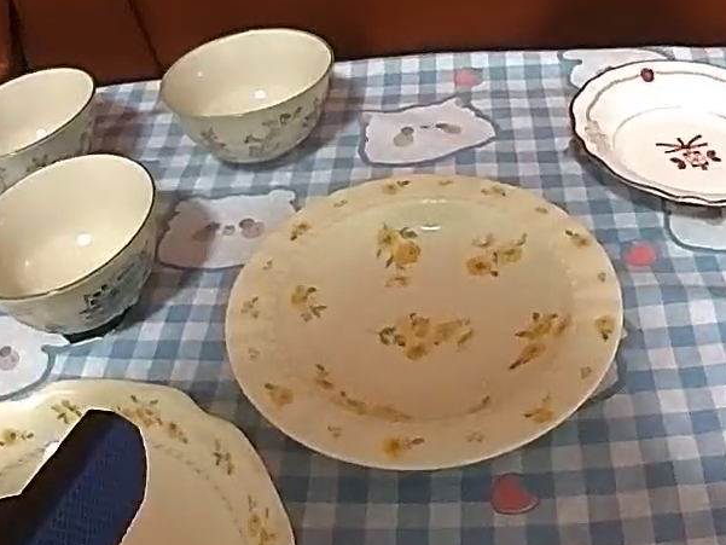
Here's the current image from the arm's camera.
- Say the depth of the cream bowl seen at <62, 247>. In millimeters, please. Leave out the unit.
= 416
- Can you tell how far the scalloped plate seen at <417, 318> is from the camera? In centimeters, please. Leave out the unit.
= 39.9
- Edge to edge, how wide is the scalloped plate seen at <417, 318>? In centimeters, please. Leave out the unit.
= 19.9
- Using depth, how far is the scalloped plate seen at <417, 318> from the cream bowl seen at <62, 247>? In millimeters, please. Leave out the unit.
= 227
